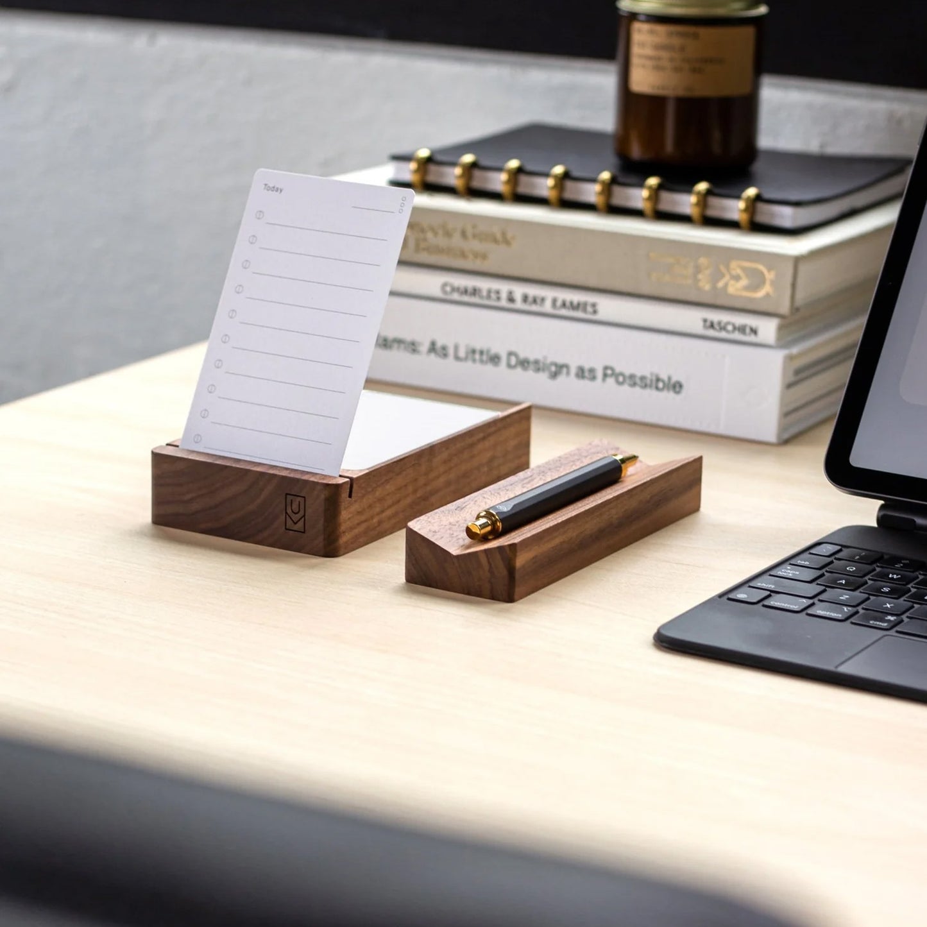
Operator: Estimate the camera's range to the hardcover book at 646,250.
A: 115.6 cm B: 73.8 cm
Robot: A
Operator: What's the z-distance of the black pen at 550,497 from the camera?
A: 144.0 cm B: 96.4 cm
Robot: B
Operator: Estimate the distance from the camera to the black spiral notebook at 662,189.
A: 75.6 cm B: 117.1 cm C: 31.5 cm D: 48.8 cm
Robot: B
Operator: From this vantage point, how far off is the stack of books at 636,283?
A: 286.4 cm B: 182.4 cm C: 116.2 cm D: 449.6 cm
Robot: C
